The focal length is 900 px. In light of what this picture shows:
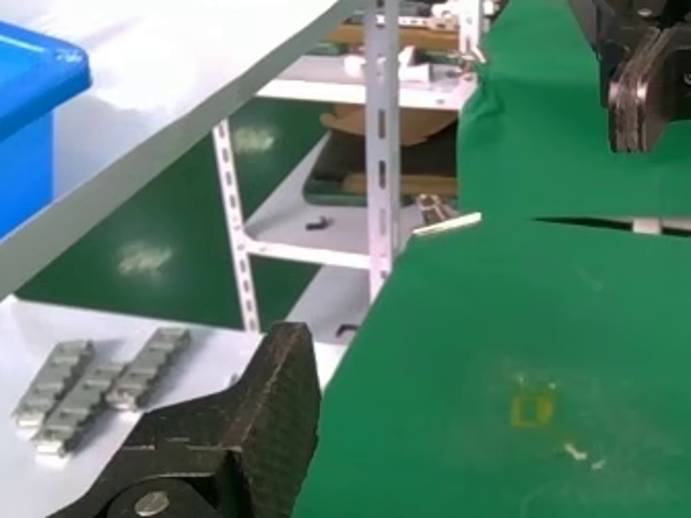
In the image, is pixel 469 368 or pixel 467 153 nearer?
pixel 469 368

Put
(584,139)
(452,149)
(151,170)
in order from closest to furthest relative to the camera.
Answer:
(151,170), (584,139), (452,149)

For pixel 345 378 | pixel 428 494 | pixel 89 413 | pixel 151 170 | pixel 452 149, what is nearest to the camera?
pixel 151 170

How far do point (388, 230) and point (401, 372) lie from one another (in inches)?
7.50

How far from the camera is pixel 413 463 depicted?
629 millimetres

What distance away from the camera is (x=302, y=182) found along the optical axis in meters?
1.991

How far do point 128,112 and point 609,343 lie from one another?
1.416 feet

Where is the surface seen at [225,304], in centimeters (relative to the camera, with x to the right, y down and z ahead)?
(-26.2, 10.6, 217.8)

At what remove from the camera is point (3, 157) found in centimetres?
35.5

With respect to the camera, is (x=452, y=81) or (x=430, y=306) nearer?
(x=430, y=306)

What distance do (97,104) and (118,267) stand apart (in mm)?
1898

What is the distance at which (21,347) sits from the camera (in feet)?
3.249

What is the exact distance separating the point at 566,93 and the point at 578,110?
0.032 metres

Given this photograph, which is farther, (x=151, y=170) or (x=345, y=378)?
(x=345, y=378)

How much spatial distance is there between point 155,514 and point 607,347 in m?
0.654

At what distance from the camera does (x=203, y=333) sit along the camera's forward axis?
39.07 inches

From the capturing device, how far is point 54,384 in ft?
2.973

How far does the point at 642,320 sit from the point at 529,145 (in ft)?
2.076

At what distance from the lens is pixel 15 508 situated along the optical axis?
0.792 m

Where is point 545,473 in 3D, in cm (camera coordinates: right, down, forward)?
(13.9, 15.0, 60.9)

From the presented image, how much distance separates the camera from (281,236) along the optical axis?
1.809m

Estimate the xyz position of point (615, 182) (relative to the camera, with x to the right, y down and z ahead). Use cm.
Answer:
(41.4, -11.9, 133.5)

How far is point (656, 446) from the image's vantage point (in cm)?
62.0
